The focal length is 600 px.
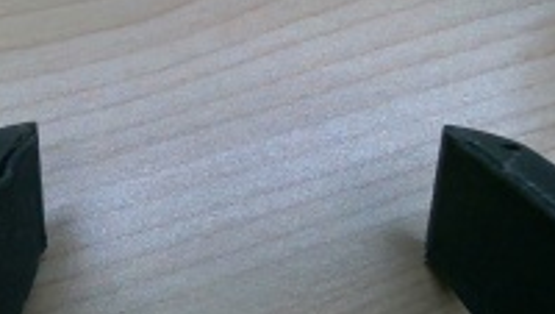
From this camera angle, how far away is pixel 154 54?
4.95 inches

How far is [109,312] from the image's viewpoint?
0.101m

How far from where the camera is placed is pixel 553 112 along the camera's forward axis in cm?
13.3

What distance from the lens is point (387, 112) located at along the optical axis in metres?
0.127

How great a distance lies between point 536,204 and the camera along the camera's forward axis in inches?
2.83

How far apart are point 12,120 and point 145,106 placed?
0.088 feet

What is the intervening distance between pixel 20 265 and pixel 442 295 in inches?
2.84

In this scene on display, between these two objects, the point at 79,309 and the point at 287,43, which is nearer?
the point at 79,309

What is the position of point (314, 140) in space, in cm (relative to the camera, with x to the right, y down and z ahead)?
(0.7, -0.3, 12.2)

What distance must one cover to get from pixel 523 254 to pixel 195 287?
0.054 meters

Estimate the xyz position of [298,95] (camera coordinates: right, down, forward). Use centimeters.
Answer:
(0.4, -1.3, 12.6)

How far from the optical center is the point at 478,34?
140 millimetres

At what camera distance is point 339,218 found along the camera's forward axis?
0.380 ft

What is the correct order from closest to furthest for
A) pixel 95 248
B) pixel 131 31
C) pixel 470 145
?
1. pixel 470 145
2. pixel 95 248
3. pixel 131 31

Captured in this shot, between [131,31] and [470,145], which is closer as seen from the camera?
[470,145]

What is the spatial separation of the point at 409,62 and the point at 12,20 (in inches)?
3.42

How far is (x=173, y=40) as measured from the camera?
5.03 inches

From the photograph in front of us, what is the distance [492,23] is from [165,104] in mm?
76

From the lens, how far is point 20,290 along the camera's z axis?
0.266 feet

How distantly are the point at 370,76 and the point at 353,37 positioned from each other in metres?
0.010

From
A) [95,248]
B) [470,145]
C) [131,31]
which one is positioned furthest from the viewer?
[131,31]

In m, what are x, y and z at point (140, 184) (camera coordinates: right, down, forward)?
(-0.026, 0.005, 0.112)

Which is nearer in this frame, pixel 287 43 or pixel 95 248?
pixel 95 248
